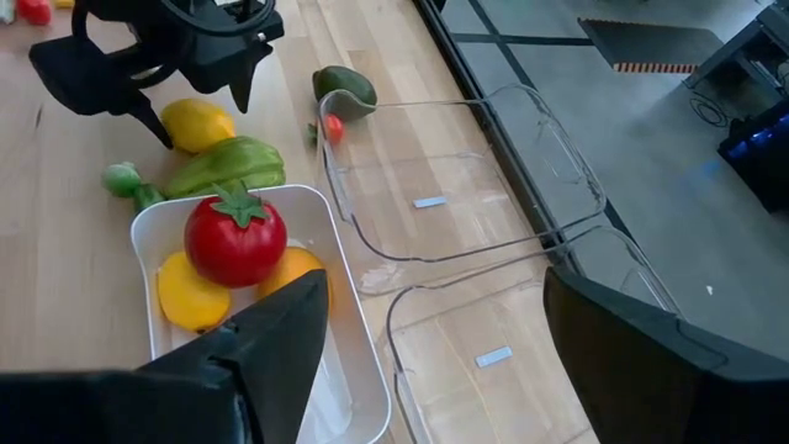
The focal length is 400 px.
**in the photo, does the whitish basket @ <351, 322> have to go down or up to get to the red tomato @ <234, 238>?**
Up

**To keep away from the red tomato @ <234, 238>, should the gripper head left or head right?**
Right

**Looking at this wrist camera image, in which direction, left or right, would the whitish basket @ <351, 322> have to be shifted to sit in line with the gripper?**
Right

